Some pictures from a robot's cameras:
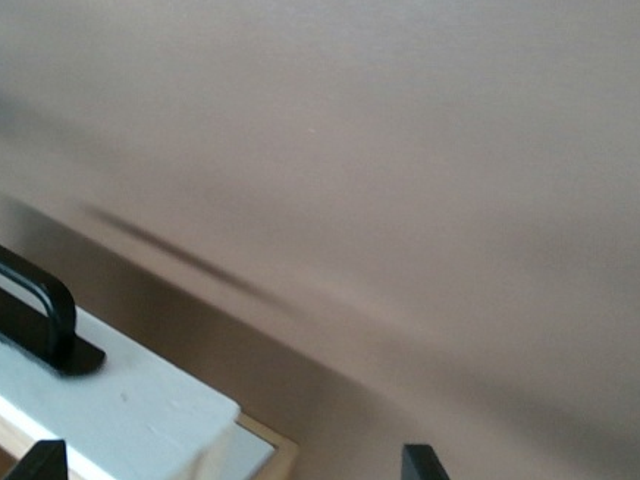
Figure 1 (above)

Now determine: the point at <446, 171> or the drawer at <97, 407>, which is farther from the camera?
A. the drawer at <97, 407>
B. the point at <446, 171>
B
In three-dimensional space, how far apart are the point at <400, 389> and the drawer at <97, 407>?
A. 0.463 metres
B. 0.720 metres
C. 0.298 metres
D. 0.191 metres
D
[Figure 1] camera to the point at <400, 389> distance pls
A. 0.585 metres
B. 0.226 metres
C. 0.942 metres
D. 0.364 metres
D
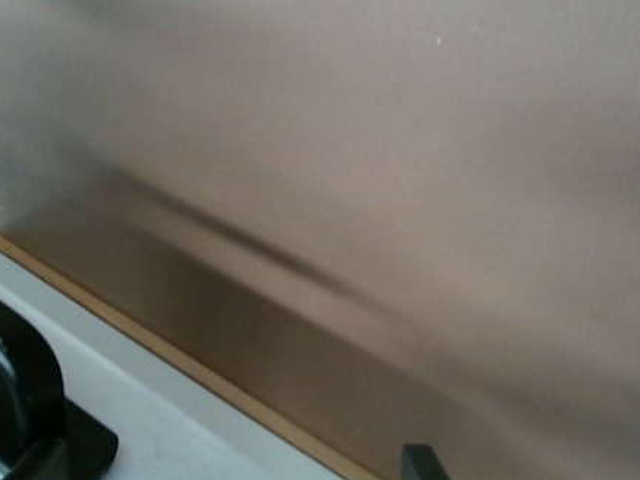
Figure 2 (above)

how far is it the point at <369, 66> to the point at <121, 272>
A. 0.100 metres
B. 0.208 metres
B
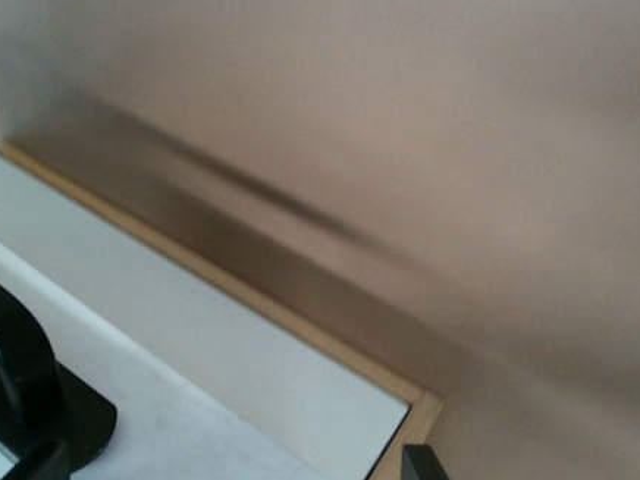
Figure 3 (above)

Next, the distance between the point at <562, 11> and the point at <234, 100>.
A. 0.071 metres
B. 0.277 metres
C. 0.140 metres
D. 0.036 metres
C
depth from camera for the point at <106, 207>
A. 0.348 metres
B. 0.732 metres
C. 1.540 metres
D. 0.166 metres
A
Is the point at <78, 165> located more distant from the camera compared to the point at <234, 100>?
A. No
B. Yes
B
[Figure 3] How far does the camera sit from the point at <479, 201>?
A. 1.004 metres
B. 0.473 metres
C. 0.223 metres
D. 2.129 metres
C
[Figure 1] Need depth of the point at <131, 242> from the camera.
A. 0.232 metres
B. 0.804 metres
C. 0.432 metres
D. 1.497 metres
C
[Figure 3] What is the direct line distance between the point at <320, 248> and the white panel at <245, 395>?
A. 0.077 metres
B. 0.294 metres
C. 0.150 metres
A
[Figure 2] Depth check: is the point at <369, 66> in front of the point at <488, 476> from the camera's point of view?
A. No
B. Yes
B
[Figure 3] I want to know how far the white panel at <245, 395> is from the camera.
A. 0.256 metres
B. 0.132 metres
A
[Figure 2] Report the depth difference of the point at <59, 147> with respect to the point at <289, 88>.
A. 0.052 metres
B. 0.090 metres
B
